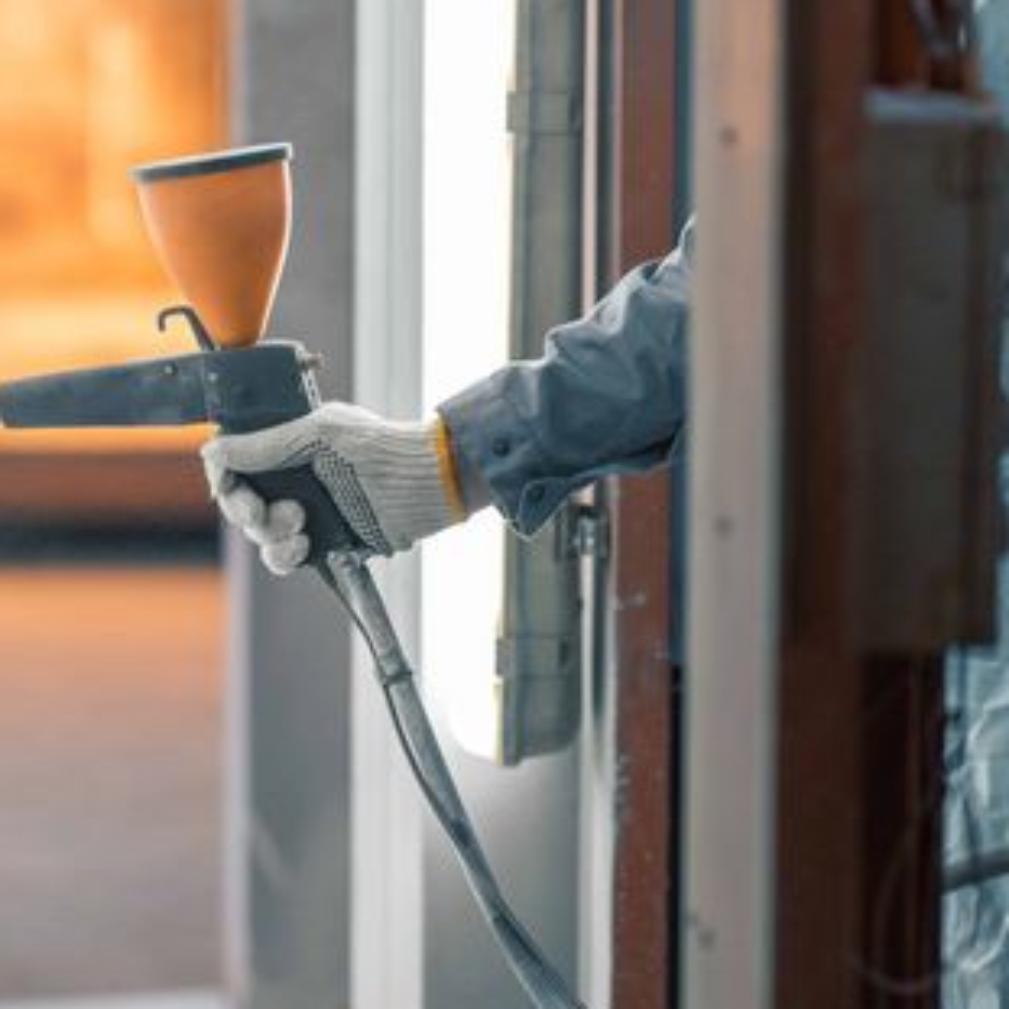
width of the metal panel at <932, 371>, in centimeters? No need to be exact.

8 cm

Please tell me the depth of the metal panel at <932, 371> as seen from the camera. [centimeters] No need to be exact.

180 cm

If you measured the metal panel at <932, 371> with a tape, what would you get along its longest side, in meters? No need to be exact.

0.29 m

